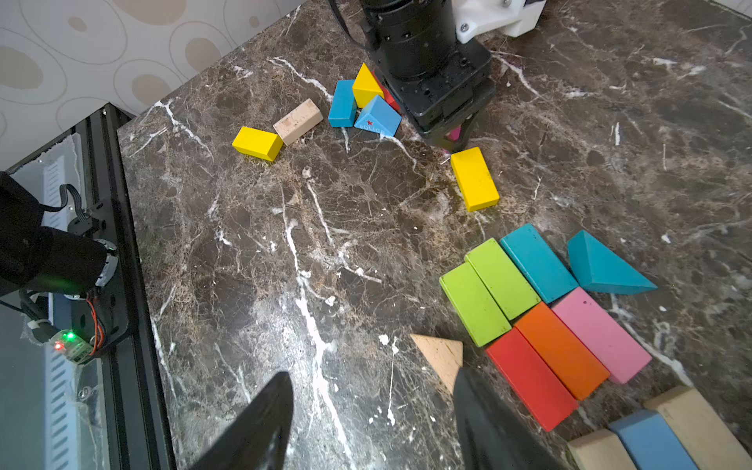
How far does the yellow brick @ (468, 163) sit from the gripper fingertips?
A. 48.6 centimetres
B. 10.7 centimetres
C. 22.8 centimetres
C
